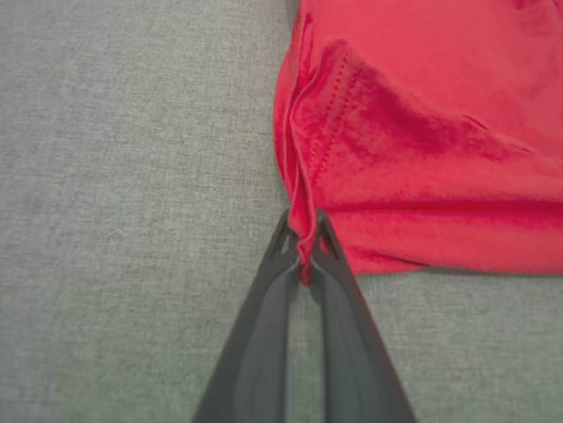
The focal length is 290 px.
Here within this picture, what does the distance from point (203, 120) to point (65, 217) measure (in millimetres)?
68

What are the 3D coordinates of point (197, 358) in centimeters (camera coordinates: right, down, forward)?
(-2.8, 5.0, 10.0)

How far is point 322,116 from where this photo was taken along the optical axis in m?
0.12

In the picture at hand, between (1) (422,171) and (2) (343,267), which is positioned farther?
(1) (422,171)

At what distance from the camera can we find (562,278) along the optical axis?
11.9 cm

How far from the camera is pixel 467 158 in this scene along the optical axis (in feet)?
0.41

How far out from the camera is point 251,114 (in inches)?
5.31

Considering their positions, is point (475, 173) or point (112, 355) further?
point (475, 173)

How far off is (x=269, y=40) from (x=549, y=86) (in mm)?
169

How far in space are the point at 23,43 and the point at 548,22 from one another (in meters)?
0.33

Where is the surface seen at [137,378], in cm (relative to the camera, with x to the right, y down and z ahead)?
(-4.7, 5.5, 9.6)

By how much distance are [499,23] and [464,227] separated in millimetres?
158

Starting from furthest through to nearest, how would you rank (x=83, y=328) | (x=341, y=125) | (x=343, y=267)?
(x=341, y=125) > (x=83, y=328) > (x=343, y=267)

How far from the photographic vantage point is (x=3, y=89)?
0.13 m

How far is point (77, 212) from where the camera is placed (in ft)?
0.37

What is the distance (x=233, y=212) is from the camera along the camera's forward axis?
4.61 inches

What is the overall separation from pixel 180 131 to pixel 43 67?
8.3cm

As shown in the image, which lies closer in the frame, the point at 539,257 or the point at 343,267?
the point at 343,267

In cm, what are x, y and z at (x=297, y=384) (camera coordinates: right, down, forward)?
(0.6, 5.9, 9.9)

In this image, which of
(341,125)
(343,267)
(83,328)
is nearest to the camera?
(343,267)

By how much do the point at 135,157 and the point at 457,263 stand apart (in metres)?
0.14

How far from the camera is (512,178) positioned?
0.12 metres

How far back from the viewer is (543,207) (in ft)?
0.39
